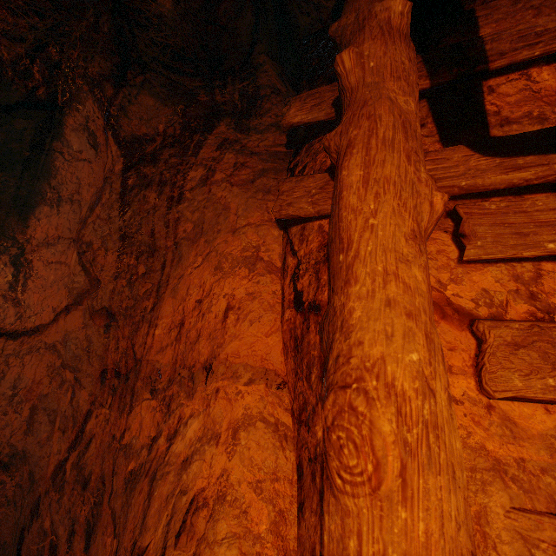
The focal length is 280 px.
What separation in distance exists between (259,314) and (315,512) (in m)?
0.86

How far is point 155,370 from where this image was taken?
70.4 inches

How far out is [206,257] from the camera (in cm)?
190

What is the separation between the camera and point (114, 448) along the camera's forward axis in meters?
1.79

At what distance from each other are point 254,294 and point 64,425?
78.0 inches

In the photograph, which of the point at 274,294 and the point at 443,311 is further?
the point at 274,294

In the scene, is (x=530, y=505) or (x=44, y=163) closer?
(x=530, y=505)

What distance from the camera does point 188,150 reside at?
2.50m

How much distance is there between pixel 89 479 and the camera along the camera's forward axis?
72.7 inches

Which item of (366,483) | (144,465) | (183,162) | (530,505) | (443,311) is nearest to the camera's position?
(366,483)

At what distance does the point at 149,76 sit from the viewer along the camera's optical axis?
2688 mm

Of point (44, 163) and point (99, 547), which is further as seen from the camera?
point (44, 163)

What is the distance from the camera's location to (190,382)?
158cm

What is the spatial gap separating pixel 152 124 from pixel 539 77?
2.84 meters

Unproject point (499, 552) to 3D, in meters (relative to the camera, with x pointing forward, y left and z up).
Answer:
(0.71, -0.56, -0.70)

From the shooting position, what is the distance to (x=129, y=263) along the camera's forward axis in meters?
2.34

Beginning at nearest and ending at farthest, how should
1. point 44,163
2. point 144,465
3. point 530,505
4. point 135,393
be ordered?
point 530,505 → point 144,465 → point 135,393 → point 44,163

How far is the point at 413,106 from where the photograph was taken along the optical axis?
1.12 metres

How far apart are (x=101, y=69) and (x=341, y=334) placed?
327 centimetres

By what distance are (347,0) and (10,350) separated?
3879mm

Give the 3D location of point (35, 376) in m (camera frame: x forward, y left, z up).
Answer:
(2.52, 2.20, -0.89)

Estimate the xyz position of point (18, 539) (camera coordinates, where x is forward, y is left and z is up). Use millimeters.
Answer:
(2016, 1880, -1893)

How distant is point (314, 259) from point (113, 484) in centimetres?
177
